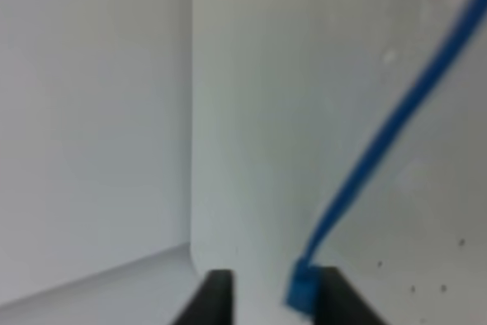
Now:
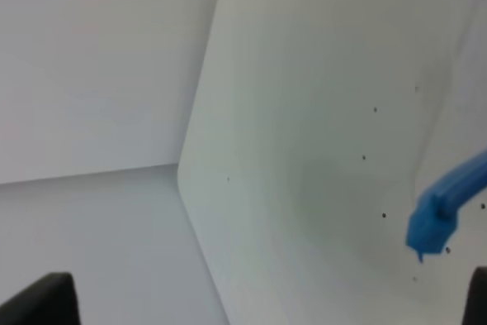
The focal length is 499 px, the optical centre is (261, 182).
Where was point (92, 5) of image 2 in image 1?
[80, 126]
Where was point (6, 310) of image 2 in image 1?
on the gripper
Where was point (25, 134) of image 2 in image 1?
[39, 253]
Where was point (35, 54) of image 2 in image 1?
[36, 180]
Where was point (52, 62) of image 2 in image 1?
[53, 183]
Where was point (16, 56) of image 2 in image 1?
[18, 186]
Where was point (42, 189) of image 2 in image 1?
[65, 300]
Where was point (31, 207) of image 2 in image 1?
[57, 321]
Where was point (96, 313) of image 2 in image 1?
out of view
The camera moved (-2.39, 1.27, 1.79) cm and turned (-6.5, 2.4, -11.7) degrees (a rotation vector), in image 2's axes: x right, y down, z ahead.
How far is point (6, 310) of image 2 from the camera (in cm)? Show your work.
Match in image 1: it moves with the camera, so can't triangulate
Depth by eye ≈ 10.0 cm
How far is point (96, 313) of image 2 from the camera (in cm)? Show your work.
Match in image 1: out of view, so can't triangulate
Depth by eye ≈ 53.3 cm
